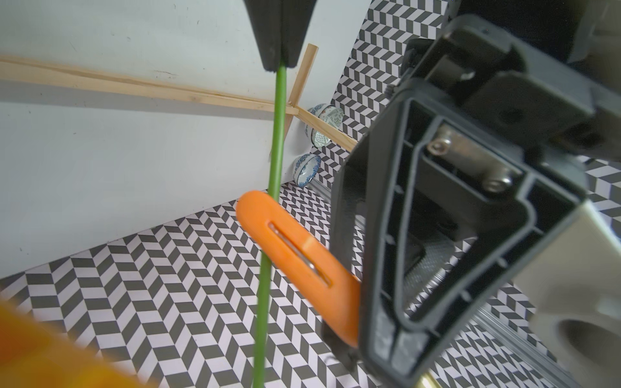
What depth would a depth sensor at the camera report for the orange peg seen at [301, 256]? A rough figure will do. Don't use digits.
seven centimetres

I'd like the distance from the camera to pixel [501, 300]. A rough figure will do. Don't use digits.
fifty-five centimetres

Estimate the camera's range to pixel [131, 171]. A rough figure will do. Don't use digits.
thirty-five centimetres

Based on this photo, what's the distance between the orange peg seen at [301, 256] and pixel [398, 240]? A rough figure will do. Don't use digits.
three centimetres

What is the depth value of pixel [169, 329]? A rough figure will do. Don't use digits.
thirty-three centimetres

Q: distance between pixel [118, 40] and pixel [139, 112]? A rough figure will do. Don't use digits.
eight centimetres

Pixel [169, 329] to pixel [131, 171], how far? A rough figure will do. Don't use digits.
twenty-four centimetres

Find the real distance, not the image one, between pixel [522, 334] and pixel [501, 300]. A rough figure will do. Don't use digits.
eight centimetres

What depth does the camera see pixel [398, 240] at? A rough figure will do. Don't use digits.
seven centimetres

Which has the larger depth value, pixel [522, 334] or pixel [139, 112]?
pixel [522, 334]

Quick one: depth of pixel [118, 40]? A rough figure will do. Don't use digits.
twenty-five centimetres

